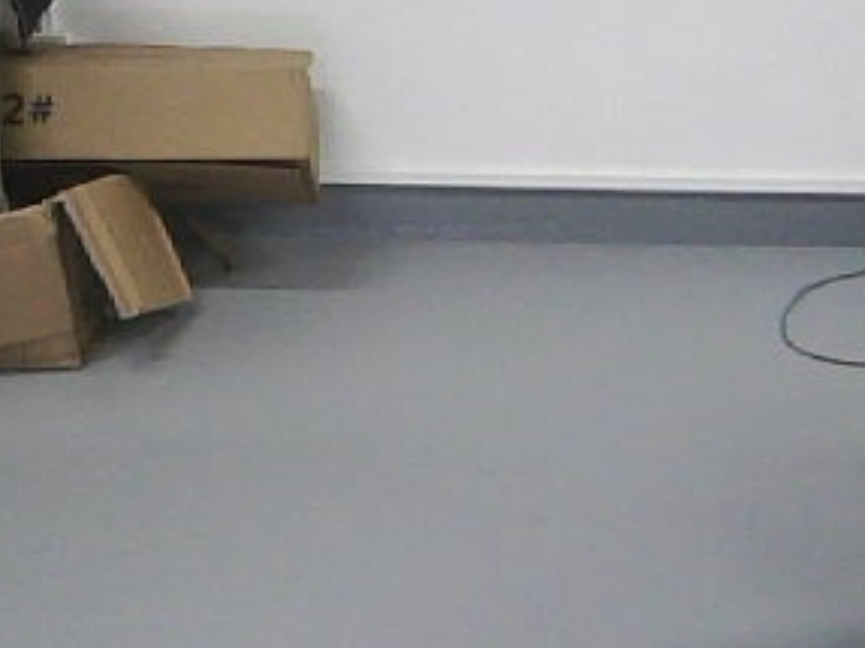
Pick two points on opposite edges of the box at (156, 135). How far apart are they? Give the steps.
Actual size ≈ 24.1 cm
Endpoints: (156, 46), (156, 197)
Apparent size = 197 − 46 = 151 px
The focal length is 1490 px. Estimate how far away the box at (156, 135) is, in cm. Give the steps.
Depth = focal length × actual size ÷ apparent size = 1490 × 24.1 ÷ 151 = 237.8 cm
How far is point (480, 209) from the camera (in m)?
2.671
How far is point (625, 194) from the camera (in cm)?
265.5
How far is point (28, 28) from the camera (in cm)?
236.3
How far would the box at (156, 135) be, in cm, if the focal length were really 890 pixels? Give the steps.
Depth = focal length × actual size ÷ apparent size = 890 × 24.1 ÷ 151 = 142.0 cm
